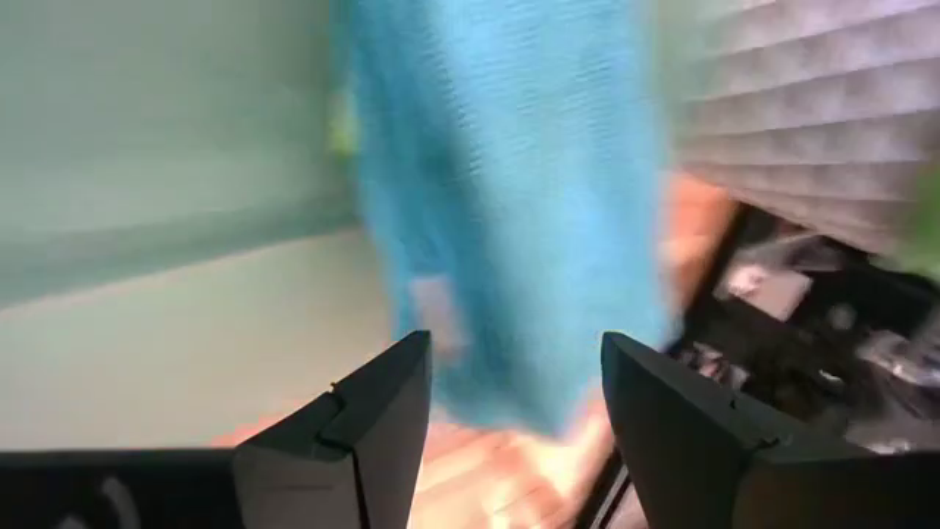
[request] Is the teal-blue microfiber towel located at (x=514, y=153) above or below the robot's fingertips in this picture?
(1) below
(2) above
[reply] 2
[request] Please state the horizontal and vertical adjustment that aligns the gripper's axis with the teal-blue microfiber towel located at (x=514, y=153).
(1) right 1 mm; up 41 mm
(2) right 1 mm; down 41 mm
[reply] 1
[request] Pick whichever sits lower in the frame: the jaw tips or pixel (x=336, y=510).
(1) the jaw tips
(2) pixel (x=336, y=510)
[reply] 2
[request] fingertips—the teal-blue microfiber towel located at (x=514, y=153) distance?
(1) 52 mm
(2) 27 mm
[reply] 1
